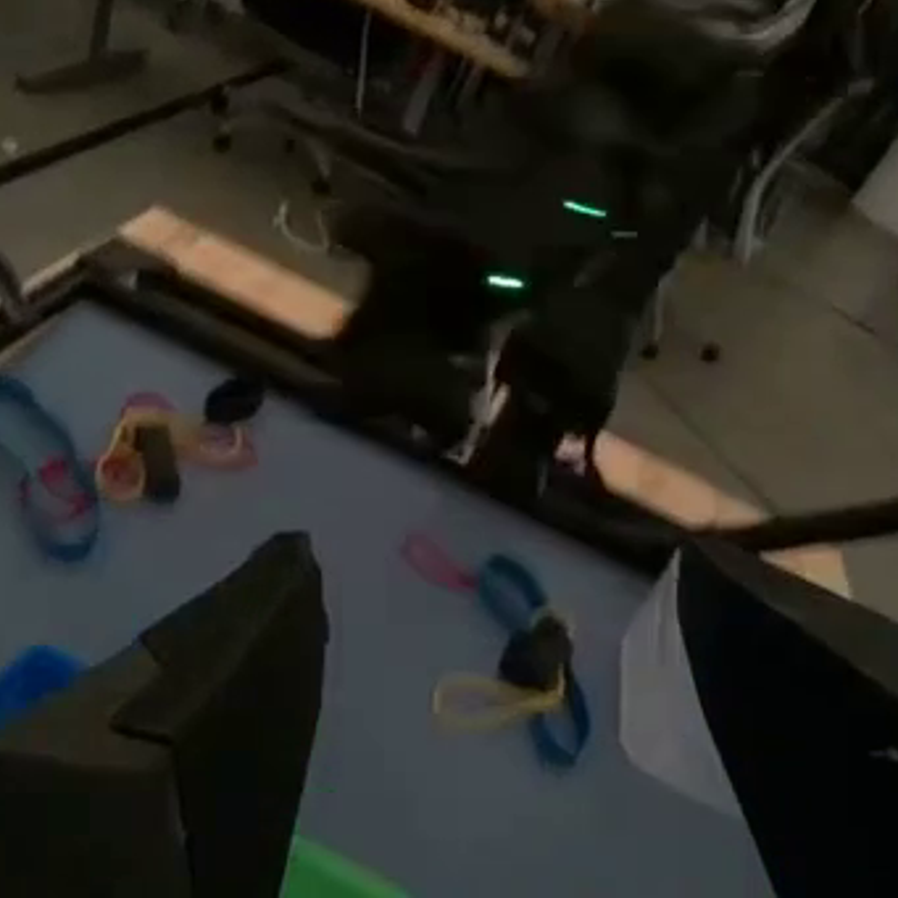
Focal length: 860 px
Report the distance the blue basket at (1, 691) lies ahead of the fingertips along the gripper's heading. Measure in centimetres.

Roughly 20.1 centimeters.

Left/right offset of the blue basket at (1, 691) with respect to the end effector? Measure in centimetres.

19.3 centimeters to the left, roughly.

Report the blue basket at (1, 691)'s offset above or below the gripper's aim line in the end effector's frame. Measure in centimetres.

You need 17.0 centimeters down.

